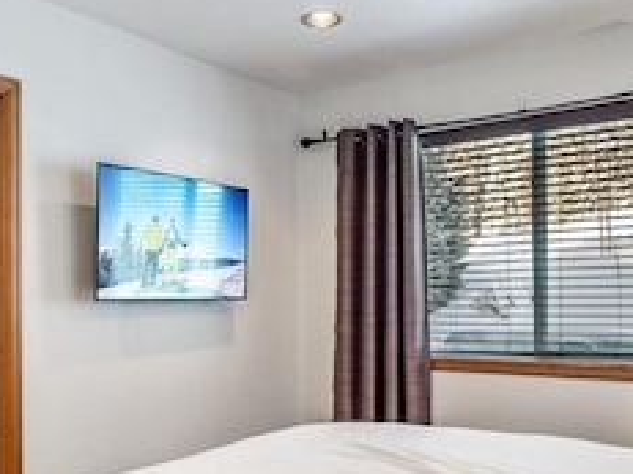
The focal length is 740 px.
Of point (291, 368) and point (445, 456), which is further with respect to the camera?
point (291, 368)

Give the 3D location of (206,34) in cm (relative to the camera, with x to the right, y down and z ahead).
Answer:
(-50, -87, 340)

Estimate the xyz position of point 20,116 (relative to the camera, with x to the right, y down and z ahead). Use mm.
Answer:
(-1146, -451, 2848)

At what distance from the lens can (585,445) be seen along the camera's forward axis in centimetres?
254

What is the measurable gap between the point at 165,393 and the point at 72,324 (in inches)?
24.3

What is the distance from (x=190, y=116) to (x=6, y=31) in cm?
100

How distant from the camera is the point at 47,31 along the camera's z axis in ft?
9.86

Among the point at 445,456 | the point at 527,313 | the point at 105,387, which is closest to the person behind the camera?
the point at 445,456

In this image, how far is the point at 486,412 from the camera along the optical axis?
359 cm

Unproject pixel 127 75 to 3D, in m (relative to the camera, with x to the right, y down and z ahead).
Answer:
(-0.85, -0.69, 3.34)

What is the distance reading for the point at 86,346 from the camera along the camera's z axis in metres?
3.00

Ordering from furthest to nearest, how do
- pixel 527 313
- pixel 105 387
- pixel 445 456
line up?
pixel 527 313
pixel 105 387
pixel 445 456

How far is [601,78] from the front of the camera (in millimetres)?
3474

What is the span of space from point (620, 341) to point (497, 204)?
862 millimetres

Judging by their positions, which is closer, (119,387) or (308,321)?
(119,387)

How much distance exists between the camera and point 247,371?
385 centimetres

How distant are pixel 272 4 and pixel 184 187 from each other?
87cm

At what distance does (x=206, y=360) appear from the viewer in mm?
3603

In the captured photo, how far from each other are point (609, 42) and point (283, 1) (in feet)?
4.74

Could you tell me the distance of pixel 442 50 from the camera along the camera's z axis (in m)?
3.69

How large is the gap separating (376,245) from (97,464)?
172 cm

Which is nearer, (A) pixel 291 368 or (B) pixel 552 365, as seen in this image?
(B) pixel 552 365

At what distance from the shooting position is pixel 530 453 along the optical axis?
2395 millimetres
